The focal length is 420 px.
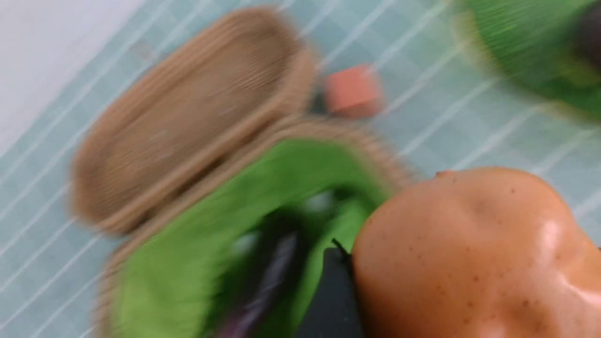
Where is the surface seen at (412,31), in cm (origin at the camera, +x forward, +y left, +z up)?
(38.6, -9.9, 13.0)

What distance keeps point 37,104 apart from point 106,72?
0.355 ft

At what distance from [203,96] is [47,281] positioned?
27.8 centimetres

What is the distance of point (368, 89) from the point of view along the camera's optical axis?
359mm

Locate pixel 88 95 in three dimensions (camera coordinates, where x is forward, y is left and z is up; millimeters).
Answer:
(517, 261, 96)

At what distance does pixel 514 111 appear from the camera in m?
0.34

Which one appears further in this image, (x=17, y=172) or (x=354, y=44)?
(x=17, y=172)

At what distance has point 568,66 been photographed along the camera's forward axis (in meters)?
0.30

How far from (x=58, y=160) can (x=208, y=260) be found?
27.7 cm

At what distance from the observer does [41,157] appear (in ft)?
1.71

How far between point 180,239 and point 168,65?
0.20 metres

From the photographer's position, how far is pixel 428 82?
14.58 inches

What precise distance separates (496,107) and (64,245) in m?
0.47

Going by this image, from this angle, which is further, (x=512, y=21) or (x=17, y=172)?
(x=17, y=172)

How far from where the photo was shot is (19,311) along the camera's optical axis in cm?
48.5

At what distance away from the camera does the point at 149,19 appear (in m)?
0.51

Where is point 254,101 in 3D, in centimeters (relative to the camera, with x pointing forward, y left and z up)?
(39.5, 4.6, 6.8)

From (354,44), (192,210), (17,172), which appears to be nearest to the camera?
(192,210)

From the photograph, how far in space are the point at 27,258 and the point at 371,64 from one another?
445mm

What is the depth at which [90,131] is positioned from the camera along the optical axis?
1.502 feet

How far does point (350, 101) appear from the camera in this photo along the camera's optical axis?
36.0 cm

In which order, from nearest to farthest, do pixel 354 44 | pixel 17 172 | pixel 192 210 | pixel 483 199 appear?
1. pixel 483 199
2. pixel 192 210
3. pixel 354 44
4. pixel 17 172

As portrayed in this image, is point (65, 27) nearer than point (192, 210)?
No
